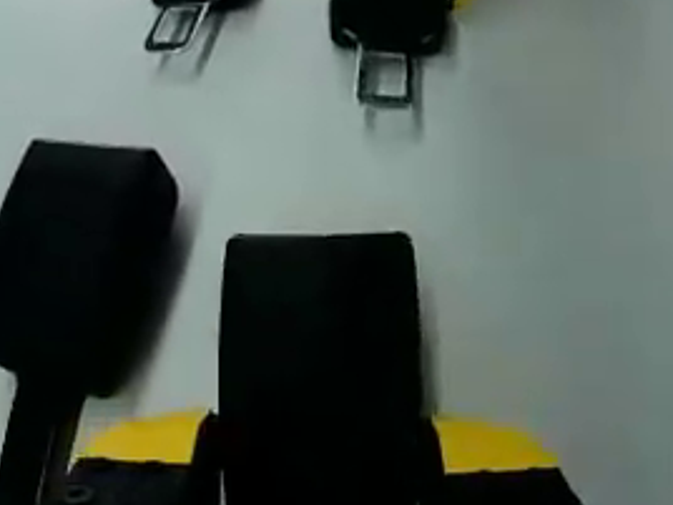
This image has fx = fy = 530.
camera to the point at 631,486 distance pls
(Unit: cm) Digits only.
13.5

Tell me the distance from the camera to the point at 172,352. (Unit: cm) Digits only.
15.4

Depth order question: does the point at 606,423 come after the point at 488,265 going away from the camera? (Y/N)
N

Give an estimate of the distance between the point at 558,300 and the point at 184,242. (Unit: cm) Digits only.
12.4

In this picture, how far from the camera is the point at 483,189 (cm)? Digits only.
18.1

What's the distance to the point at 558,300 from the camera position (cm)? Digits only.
16.3

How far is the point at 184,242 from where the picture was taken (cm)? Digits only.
17.1

